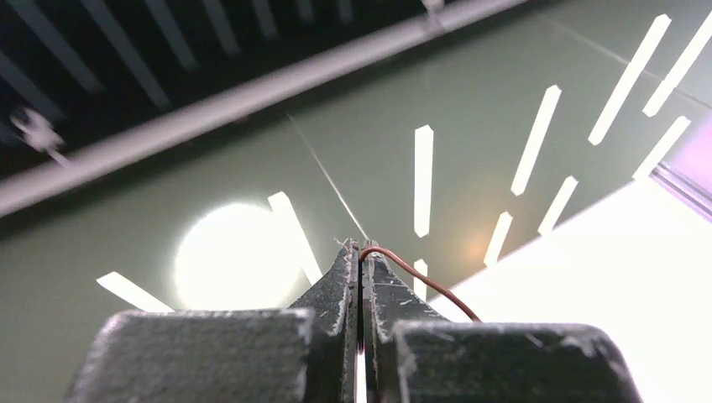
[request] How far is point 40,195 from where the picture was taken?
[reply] 1.064 m
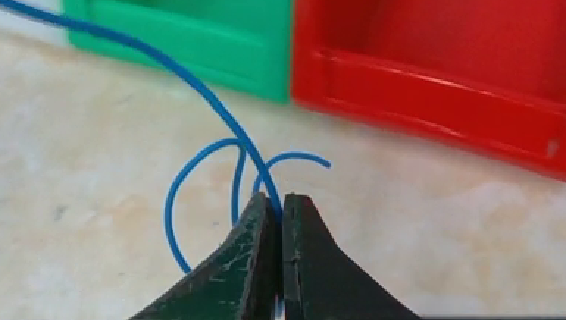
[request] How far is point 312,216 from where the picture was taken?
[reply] 0.127 m
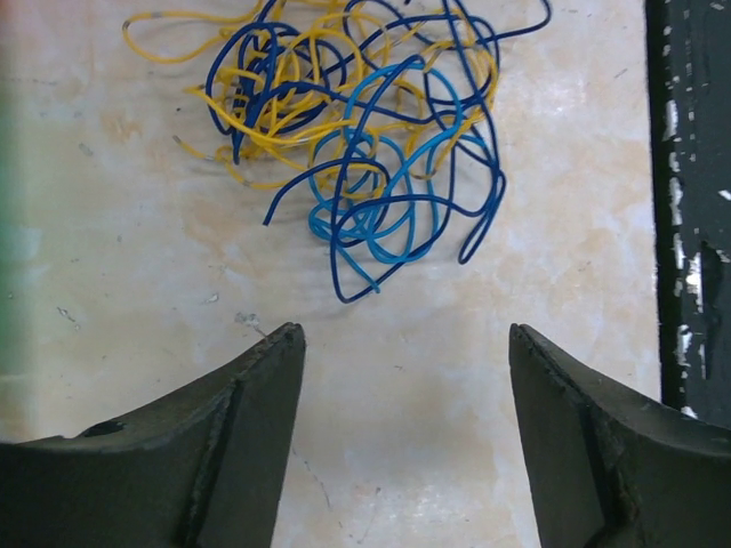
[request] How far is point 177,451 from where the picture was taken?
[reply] 0.070 m
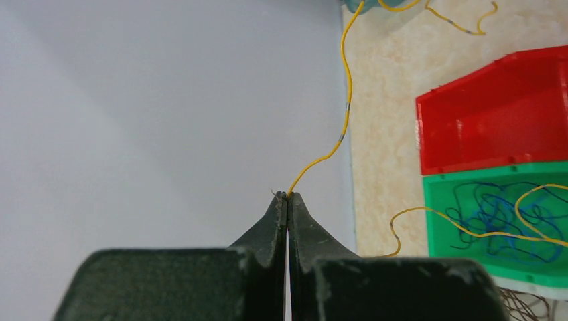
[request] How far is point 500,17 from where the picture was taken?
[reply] 0.399 m
